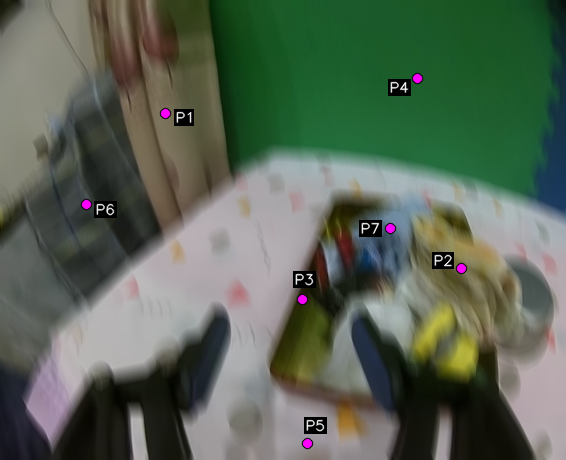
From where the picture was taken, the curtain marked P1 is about 38.5 cm away.
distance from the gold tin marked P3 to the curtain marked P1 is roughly 40.9 cm
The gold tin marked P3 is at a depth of 21.6 cm.
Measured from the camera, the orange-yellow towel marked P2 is 13.6 cm away.
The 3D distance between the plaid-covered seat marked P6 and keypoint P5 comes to 69.4 cm.
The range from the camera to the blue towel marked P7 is 19.4 cm.
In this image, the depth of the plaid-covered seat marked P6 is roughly 49.3 cm.
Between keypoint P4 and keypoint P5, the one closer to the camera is keypoint P5.
